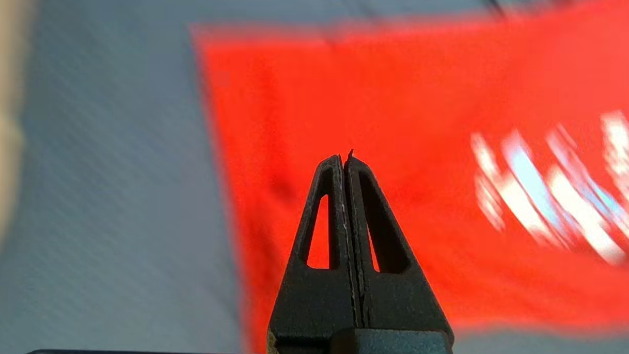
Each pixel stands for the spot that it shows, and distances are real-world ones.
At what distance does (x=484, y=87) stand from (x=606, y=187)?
16.2 cm

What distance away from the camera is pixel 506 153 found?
0.934 feet

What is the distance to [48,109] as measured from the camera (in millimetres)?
201

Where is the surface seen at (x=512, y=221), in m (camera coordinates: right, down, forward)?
(0.168, 0.038, 0.284)

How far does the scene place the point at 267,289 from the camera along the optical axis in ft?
0.77

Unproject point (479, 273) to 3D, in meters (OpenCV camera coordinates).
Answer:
(0.136, 0.079, 0.275)

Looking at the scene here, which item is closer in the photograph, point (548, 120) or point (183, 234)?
point (183, 234)

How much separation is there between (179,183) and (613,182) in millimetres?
385

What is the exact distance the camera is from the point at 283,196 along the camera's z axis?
236mm

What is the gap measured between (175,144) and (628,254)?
41.2 cm

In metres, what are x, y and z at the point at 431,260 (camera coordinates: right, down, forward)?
(0.092, 0.066, 0.264)

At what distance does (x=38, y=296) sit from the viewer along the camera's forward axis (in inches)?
7.89

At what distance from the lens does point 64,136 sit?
0.20 m

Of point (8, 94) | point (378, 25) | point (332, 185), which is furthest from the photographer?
point (378, 25)

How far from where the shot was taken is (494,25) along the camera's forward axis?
28.1 cm

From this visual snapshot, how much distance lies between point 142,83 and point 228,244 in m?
0.12

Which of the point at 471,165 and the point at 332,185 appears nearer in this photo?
the point at 332,185

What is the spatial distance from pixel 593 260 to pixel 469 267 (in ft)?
0.44

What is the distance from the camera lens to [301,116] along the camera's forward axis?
0.784 feet

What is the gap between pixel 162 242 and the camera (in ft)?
0.70

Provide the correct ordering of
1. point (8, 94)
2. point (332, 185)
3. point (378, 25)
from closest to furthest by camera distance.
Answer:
point (332, 185) → point (8, 94) → point (378, 25)

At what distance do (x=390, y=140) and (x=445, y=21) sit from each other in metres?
0.11
